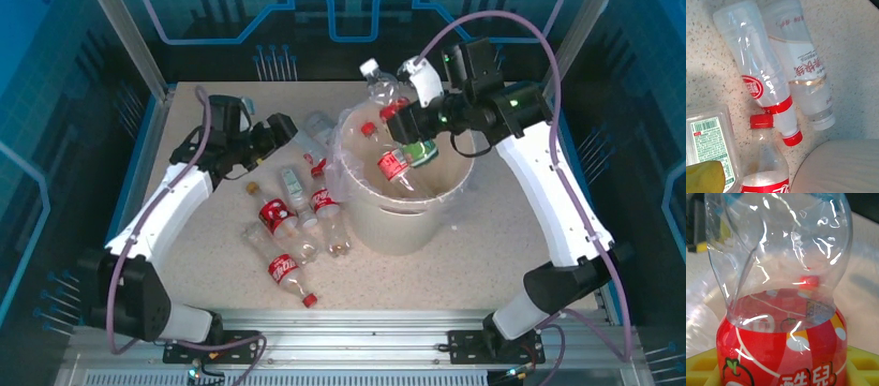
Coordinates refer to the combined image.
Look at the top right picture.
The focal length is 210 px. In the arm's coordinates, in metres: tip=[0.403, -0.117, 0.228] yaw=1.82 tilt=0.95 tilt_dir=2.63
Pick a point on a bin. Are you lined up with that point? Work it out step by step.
Bin: at (874, 182)
Going straight down, the gripper lands at: (708, 148)
Offset right in the picture ~ 0.156 m
Offset up in the picture ~ -0.041 m
Picture right, in the arm's axes = (cos(yaw), sin(yaw)) = (cos(1.82), sin(1.82)) = (-0.247, 0.969)
Picture up, in the arm's axes = (-sin(yaw), cos(yaw)) = (-0.969, -0.247)
Move = offset right * picture right + offset up * picture up = 0.156 * (-0.247, 0.969) + (-0.041) * (-0.969, -0.247) = (0.001, 0.161) m
Goal = tip + move = (0.403, -0.117) + (0.001, 0.161) = (0.404, 0.044) m
Distance to move = sqrt(0.001**2 + 0.161**2) = 0.161 m
Lined up (within 0.02 m)? 0.161 >= 0.02, so no
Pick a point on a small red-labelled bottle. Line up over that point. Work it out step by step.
Small red-labelled bottle: at (762, 88)
Going straight down, the gripper lands at: (708, 148)
Offset right in the picture ~ 0.062 m
Offset up in the picture ~ 0.071 m
Picture right, in the arm's axes = (cos(yaw), sin(yaw)) = (cos(1.82), sin(1.82)) = (-0.247, 0.969)
Picture up, in the arm's axes = (-sin(yaw), cos(yaw)) = (-0.969, -0.247)
Move = offset right * picture right + offset up * picture up = 0.062 * (-0.247, 0.969) + 0.071 * (-0.969, -0.247) = (-0.084, 0.043) m
Goal = tip + move = (0.403, -0.117) + (-0.084, 0.043) = (0.319, -0.074) m
Distance to move = sqrt((-0.084)**2 + 0.043**2) = 0.094 m
Lined up to begin with (within 0.02 m)? 0.094 >= 0.02, so no
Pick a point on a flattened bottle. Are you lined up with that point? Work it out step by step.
Flattened bottle: at (753, 52)
Going straight down, the gripper lands at: (708, 148)
Offset right in the picture ~ 0.044 m
Offset up in the picture ~ 0.111 m
Picture right, in the arm's axes = (cos(yaw), sin(yaw)) = (cos(1.82), sin(1.82)) = (-0.247, 0.969)
Picture up, in the arm's axes = (-sin(yaw), cos(yaw)) = (-0.969, -0.247)
Move = offset right * picture right + offset up * picture up = 0.044 * (-0.247, 0.969) + 0.111 * (-0.969, -0.247) = (-0.118, 0.015) m
Goal = tip + move = (0.403, -0.117) + (-0.118, 0.015) = (0.285, -0.102) m
Distance to move = sqrt((-0.118)**2 + 0.015**2) = 0.119 m
Lined up (within 0.02 m)? 0.119 >= 0.02, so no
